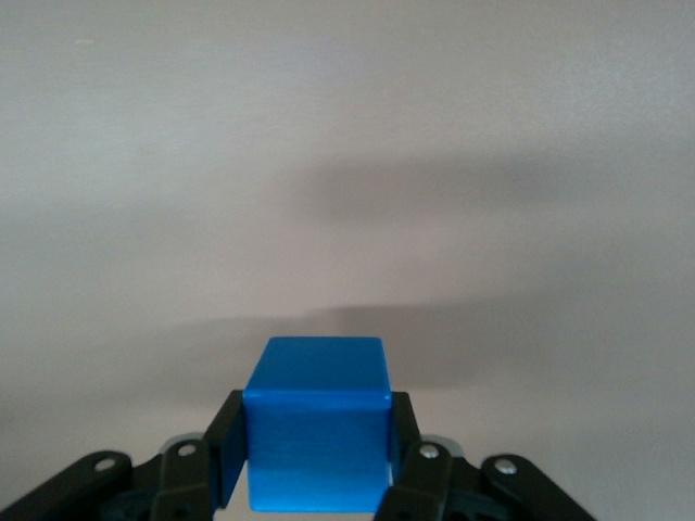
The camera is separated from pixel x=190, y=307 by 23.1 cm.
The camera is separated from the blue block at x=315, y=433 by 14.0 cm.
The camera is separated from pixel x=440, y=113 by 20.5 cm.
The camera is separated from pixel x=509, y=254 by 22.4 cm.
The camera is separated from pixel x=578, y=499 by 26.6 cm.
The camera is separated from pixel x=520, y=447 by 25.6 cm.
